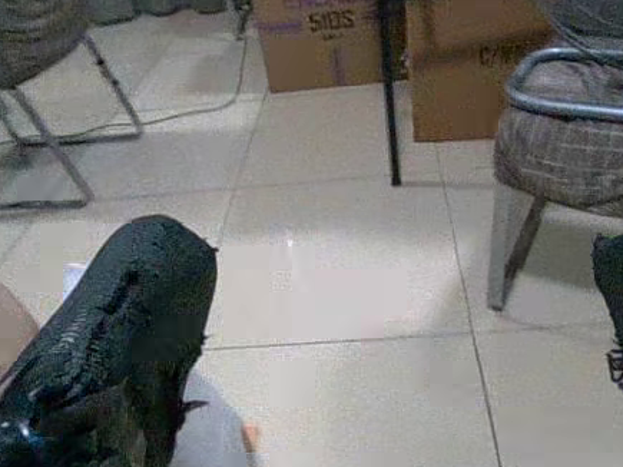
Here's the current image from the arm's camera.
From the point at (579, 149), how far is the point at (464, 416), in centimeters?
45.7
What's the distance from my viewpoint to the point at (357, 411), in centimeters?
98.5
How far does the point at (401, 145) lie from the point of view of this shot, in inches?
62.7
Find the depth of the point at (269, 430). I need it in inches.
38.9
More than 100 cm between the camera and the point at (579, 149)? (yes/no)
no
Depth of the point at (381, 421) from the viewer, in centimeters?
96.2
